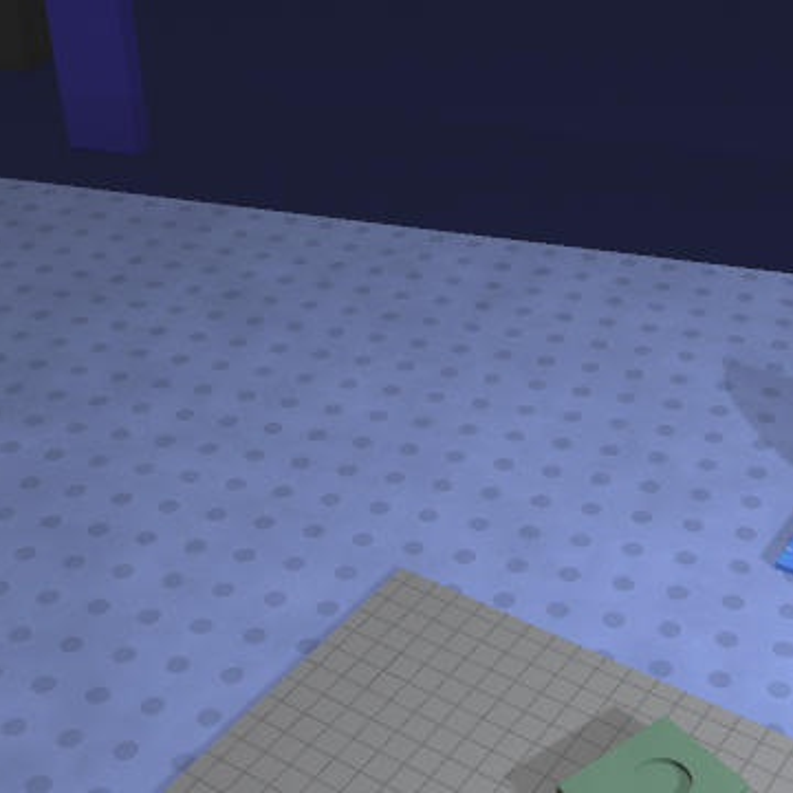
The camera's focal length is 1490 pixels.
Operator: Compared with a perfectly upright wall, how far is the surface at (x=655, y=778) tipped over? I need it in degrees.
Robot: 90
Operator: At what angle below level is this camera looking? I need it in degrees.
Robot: 34
